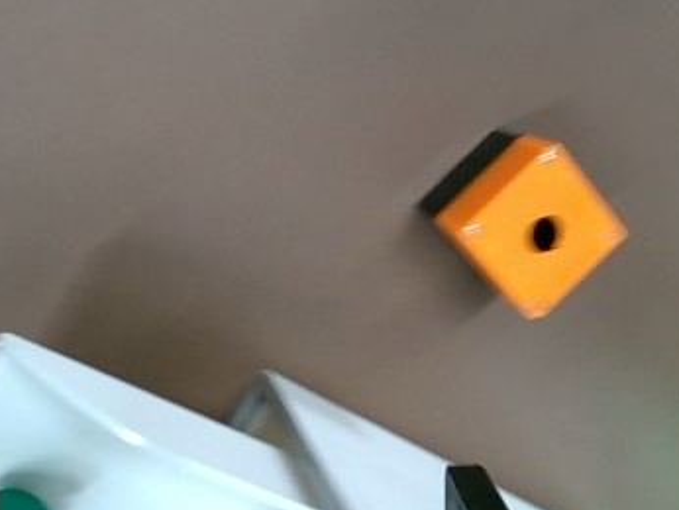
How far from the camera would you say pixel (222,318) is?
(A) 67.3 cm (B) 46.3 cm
B
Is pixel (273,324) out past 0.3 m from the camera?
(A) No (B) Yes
B
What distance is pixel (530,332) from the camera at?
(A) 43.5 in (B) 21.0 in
B
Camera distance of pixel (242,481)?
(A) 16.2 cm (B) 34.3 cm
B
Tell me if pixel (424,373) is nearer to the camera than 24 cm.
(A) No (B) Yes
A
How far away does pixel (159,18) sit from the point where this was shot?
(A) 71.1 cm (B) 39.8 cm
B
